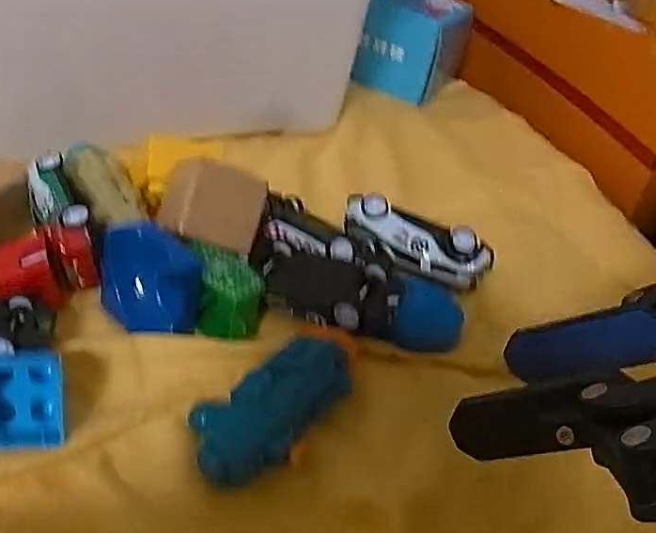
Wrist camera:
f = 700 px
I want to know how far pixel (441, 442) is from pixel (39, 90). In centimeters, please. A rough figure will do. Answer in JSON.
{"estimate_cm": 21}
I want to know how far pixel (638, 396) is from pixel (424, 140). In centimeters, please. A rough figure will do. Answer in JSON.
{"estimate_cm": 26}
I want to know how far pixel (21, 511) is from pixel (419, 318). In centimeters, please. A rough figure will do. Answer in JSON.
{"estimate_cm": 15}
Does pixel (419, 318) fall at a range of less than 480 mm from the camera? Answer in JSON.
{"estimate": true}
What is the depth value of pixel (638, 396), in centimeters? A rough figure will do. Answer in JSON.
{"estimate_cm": 15}
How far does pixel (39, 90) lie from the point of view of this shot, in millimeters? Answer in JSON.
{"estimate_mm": 275}
